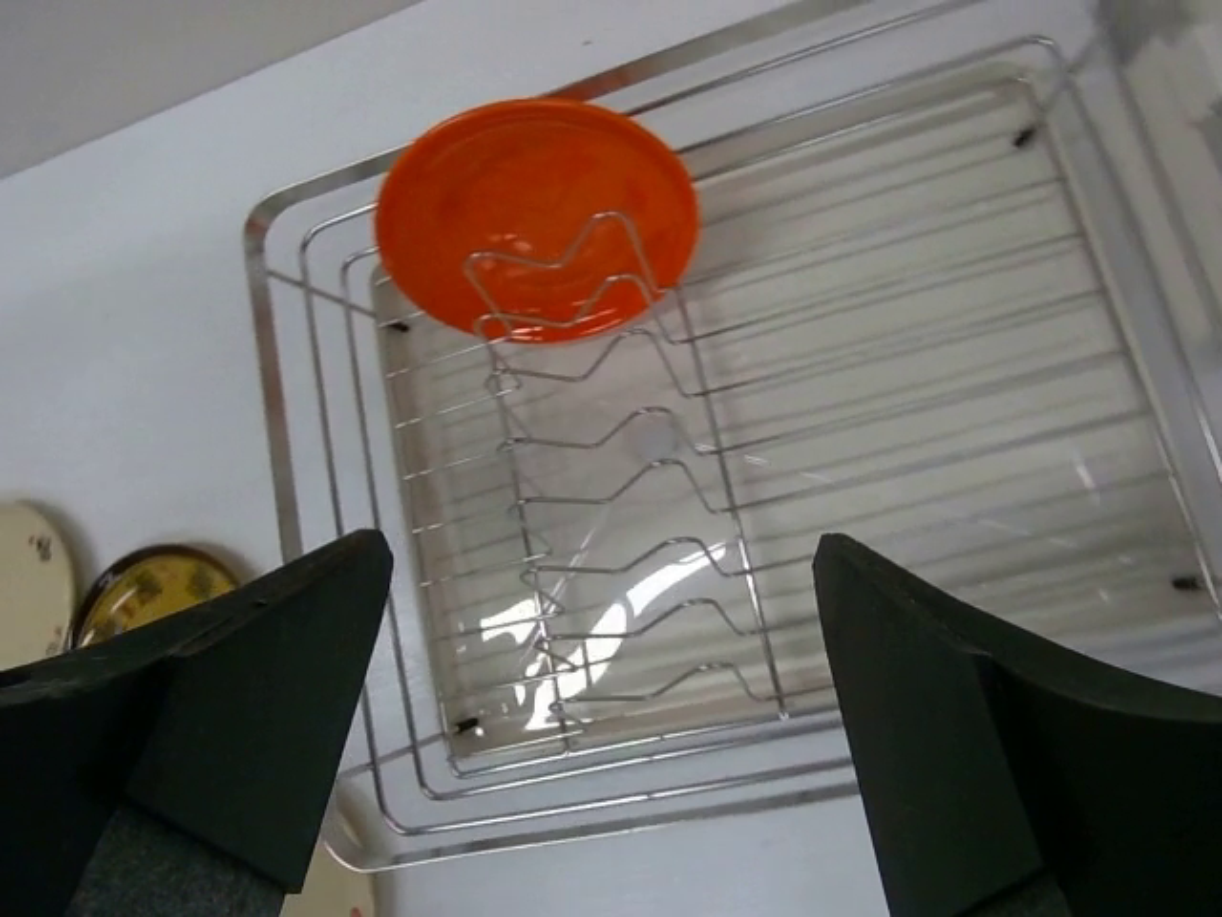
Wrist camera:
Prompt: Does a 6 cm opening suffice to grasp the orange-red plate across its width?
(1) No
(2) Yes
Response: 1

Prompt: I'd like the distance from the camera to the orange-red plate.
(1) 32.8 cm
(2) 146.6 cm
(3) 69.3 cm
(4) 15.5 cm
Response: 1

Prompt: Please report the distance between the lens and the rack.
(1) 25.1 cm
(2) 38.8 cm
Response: 2

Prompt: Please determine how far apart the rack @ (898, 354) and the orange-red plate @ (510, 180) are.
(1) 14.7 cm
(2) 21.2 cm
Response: 2

